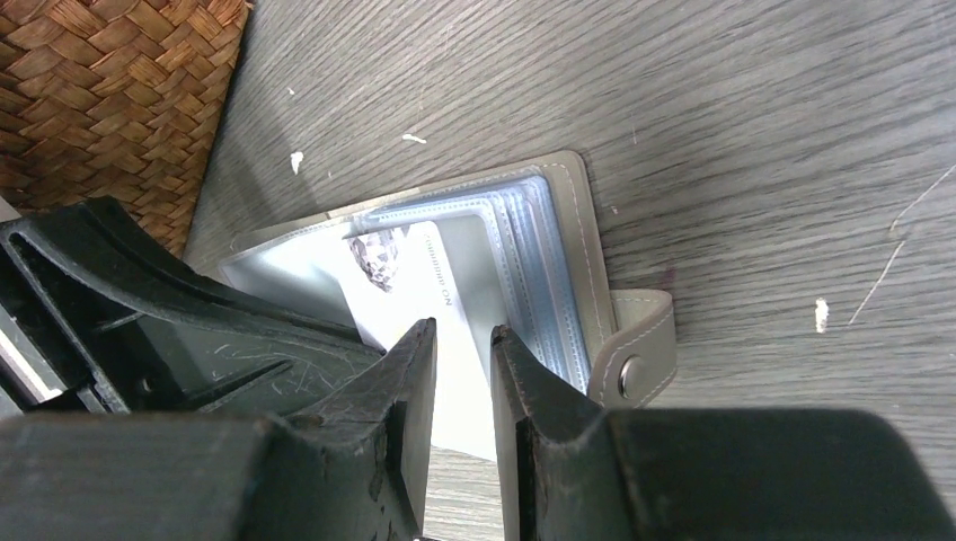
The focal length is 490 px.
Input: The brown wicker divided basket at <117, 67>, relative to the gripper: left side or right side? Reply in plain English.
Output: Relative to my fingers, the brown wicker divided basket at <117, 67> is on my left.
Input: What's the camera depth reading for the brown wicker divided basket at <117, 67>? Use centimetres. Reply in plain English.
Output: From the viewpoint of this photo, the brown wicker divided basket at <117, 67> is 15.8 centimetres away.
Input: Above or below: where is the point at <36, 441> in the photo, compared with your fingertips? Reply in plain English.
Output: In the photo, the point at <36, 441> is below the fingertips.
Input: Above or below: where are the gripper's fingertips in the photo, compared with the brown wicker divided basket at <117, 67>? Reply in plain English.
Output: The gripper's fingertips appear below the brown wicker divided basket at <117, 67> in the photo.
